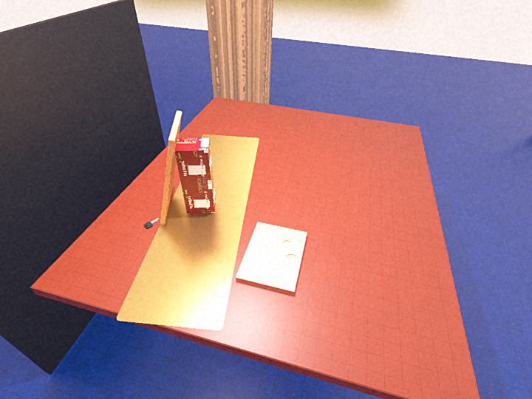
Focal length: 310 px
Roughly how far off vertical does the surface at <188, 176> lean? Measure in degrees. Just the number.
0
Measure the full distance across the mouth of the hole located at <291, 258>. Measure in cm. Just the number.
2.4
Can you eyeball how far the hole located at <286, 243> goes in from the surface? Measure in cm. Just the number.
0.4
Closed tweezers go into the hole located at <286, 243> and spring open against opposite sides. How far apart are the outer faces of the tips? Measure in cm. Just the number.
2.0
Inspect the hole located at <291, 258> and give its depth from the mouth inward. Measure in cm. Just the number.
0.4
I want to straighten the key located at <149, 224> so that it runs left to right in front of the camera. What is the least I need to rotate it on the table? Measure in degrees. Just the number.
49
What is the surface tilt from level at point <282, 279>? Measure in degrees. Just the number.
0
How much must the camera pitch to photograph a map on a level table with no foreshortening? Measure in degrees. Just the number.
48
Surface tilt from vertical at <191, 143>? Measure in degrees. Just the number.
90
